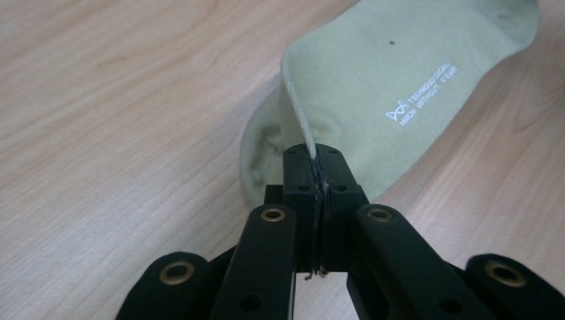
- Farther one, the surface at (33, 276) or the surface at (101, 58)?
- The surface at (101, 58).
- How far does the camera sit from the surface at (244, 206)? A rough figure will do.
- Approximately 6 inches.
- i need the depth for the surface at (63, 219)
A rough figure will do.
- Approximately 6 inches.
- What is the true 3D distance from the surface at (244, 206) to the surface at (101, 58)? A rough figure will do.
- Approximately 5 inches.
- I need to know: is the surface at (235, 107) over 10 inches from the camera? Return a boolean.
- False
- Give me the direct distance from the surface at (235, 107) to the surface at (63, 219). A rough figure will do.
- Approximately 4 inches.
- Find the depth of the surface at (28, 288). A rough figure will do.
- Approximately 5 inches.
